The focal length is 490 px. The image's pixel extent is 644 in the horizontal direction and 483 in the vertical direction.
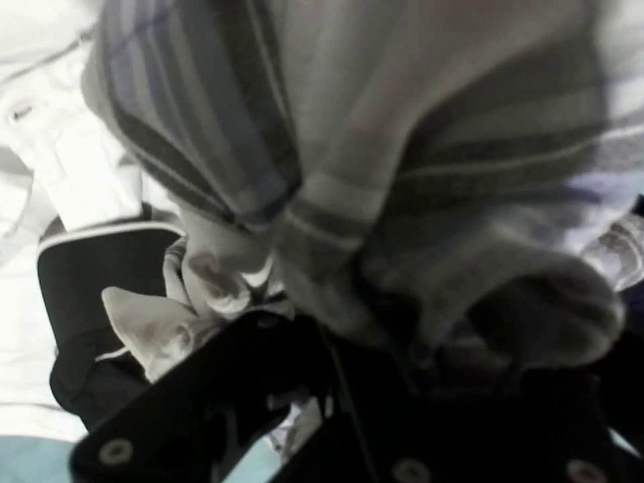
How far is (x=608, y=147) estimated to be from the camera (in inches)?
3.84

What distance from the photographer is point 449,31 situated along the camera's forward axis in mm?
92

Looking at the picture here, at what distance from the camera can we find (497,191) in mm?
99

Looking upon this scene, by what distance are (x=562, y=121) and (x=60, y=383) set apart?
413 mm

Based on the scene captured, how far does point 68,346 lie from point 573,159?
0.381m

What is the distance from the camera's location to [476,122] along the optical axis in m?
0.097

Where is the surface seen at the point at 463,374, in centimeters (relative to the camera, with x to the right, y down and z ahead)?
(2.7, 2.5, 9.6)

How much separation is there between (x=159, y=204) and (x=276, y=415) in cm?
27.5

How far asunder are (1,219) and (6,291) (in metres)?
0.069

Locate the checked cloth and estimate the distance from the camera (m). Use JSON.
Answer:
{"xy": [356, 134], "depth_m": 0.094}

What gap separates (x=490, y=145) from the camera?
0.097m

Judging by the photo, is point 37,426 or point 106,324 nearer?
point 106,324

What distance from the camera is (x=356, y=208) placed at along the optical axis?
0.096 metres

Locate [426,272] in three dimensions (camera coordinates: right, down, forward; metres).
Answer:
(0.020, 0.006, 0.098)

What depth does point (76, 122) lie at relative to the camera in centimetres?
31.1

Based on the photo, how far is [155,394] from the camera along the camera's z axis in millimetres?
93

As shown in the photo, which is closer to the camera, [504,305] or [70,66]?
[504,305]

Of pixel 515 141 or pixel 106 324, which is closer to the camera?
pixel 515 141
